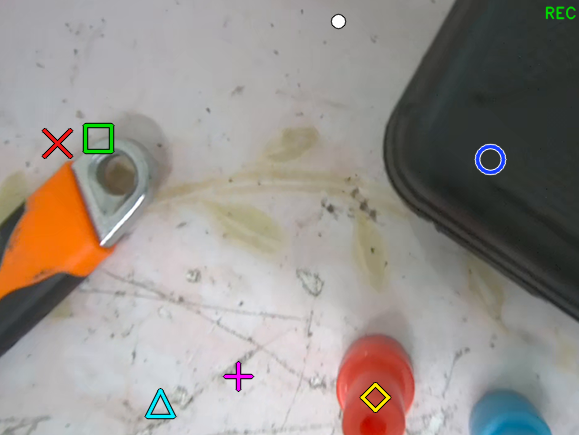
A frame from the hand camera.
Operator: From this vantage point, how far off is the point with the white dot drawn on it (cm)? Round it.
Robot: 14
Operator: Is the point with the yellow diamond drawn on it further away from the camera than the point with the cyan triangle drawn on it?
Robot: No
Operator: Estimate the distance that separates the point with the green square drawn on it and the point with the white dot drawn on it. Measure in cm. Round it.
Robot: 9
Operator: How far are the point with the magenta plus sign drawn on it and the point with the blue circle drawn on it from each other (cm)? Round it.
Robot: 12
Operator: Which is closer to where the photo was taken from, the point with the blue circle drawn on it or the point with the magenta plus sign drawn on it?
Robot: point with the blue circle drawn on it
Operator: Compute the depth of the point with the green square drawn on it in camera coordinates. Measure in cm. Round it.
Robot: 16
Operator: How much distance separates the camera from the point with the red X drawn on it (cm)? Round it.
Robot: 16
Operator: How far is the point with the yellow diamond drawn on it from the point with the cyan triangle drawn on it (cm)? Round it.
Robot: 9
